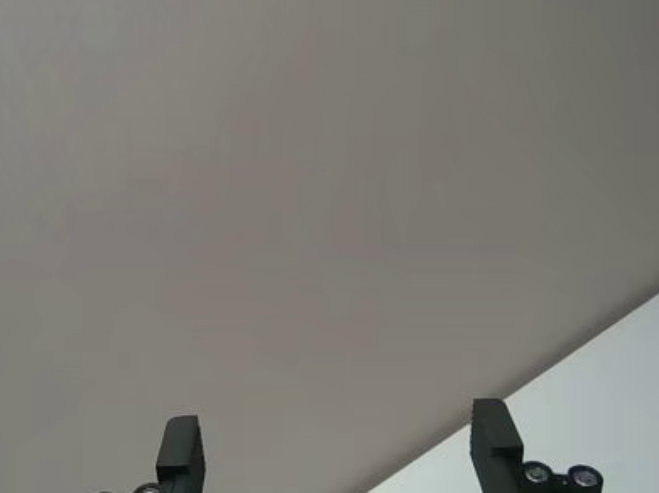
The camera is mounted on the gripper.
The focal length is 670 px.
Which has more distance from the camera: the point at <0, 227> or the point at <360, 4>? the point at <360, 4>
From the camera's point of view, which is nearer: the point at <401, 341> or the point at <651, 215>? the point at <401, 341>
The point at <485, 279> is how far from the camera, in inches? approximately 17.9 in
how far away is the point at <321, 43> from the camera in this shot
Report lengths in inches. approximately 14.1 in
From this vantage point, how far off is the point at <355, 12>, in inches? approximately 14.3 in
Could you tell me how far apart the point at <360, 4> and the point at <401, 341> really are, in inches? approximately 8.2 in
